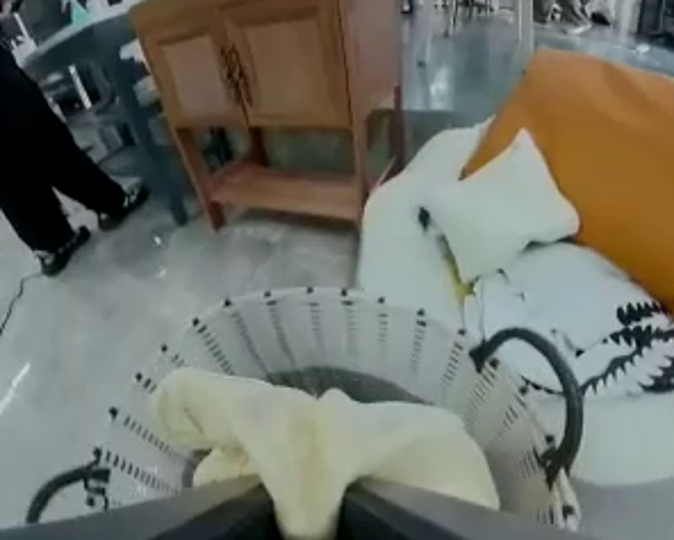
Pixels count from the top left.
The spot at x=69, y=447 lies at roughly 66.2 cm from the camera.
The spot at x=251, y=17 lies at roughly 65.1 cm from the camera.
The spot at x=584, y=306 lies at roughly 49.2 cm from the camera.
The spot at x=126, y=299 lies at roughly 102.4 cm from the camera.
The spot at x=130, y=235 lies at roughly 129.8 cm from the camera.
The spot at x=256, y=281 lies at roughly 101.5 cm from the camera.
